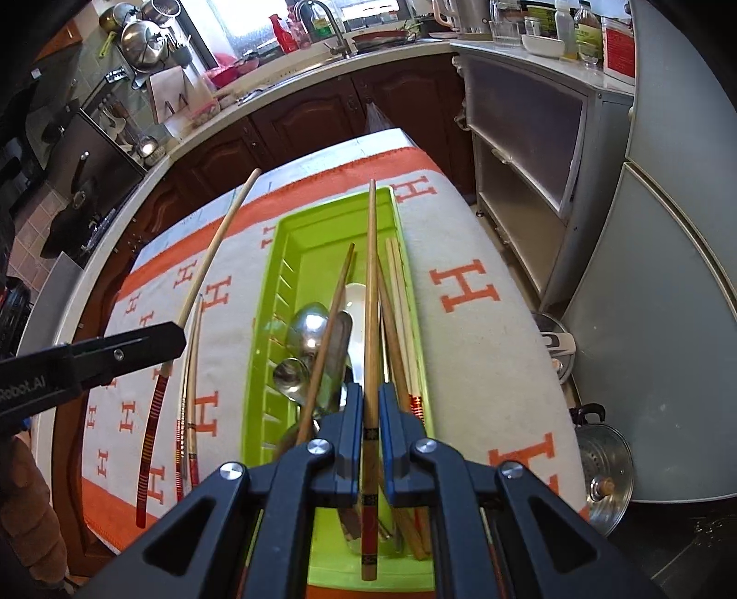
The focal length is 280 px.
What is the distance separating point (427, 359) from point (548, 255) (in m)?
0.662

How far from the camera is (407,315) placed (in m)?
0.209

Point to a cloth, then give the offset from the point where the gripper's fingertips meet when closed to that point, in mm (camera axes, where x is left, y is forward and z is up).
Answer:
(484, 332), offset (-83, 66, 26)

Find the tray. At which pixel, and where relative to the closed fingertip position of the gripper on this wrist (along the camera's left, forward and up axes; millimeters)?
[295, 240], offset (79, 151, 118)

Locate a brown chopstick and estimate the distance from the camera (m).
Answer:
[370,286], 0.151 m

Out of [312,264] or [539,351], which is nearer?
[539,351]

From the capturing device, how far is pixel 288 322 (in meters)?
0.238

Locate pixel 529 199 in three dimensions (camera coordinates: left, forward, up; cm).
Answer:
(-44.9, 64.6, 33.1)

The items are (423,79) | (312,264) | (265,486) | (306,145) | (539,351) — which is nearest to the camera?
(265,486)

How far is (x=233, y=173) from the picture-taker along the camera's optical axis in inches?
34.36

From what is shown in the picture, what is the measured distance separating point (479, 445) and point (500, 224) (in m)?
0.949

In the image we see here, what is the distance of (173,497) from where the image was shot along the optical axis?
187 mm

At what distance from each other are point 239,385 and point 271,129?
3.024 ft

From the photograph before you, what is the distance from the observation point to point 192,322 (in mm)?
296

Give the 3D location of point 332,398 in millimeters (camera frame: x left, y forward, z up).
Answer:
(23, 169, -50)

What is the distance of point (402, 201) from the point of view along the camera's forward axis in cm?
29.6

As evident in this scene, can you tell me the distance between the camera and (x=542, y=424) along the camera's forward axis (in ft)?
0.490

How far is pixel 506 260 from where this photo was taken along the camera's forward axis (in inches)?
37.33

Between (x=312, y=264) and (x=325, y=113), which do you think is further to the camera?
(x=325, y=113)

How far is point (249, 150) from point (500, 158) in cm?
83.4
